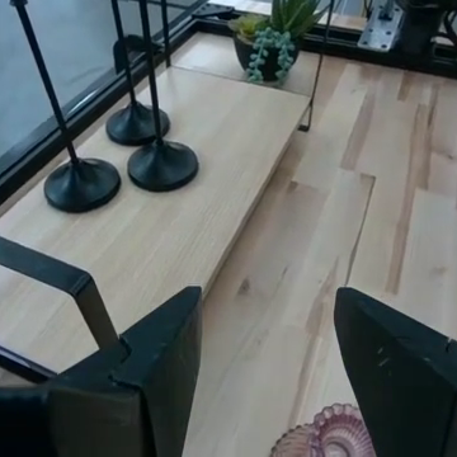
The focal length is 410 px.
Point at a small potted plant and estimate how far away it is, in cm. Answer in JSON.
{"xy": [268, 37], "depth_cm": 55.2}
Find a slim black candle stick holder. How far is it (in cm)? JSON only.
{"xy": [81, 185], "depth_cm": 37.9}
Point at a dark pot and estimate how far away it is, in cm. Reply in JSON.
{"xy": [245, 50], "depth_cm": 57.8}
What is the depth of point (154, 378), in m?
0.065
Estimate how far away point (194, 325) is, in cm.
9.1
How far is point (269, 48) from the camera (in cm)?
55.8
